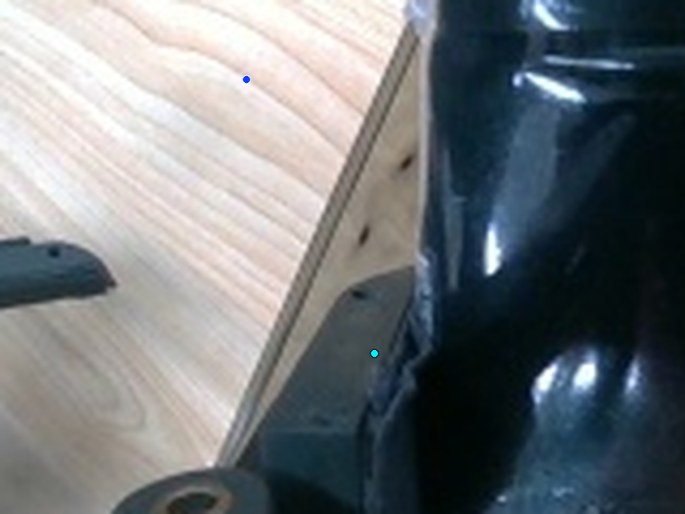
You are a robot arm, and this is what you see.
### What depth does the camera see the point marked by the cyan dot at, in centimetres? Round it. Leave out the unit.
8

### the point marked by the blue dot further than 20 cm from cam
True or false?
True.

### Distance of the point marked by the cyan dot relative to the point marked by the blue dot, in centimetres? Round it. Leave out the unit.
22

